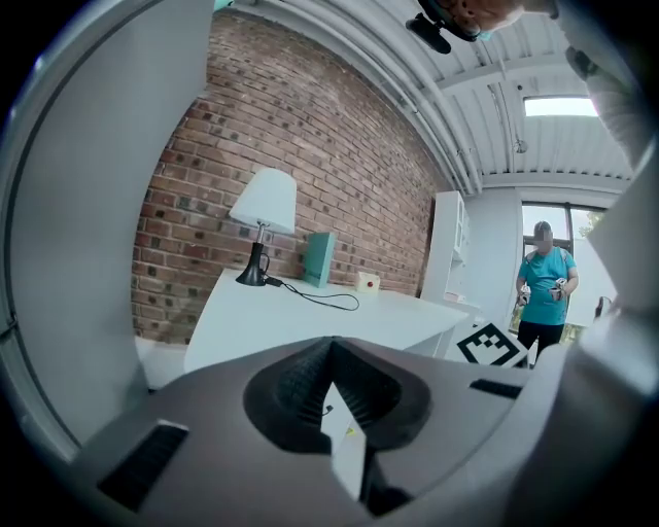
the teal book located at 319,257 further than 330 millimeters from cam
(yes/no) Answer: Yes
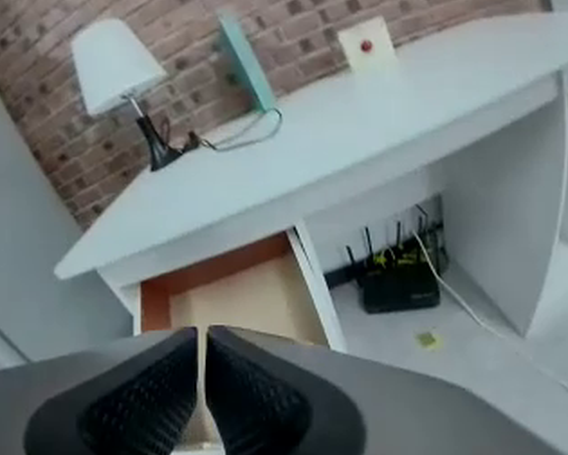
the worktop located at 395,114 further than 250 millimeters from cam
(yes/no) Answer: Yes
